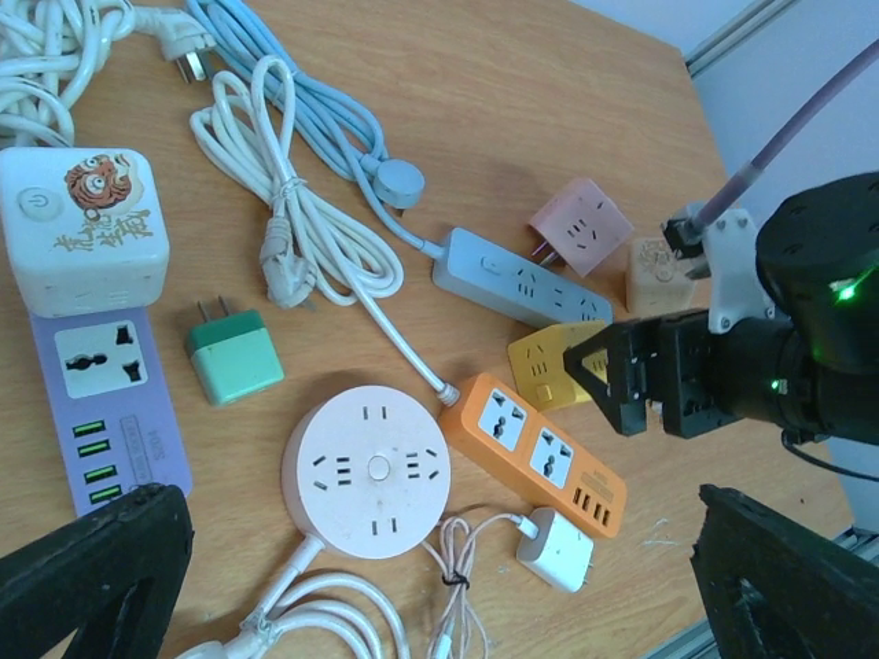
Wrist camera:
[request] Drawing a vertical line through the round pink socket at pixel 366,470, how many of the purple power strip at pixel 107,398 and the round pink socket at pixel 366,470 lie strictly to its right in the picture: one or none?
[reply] None.
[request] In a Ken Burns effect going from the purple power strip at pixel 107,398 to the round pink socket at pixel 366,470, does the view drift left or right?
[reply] Right.
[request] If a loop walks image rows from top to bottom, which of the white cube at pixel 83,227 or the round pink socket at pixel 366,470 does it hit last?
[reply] The round pink socket.
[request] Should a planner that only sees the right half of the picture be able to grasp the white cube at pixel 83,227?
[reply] No.
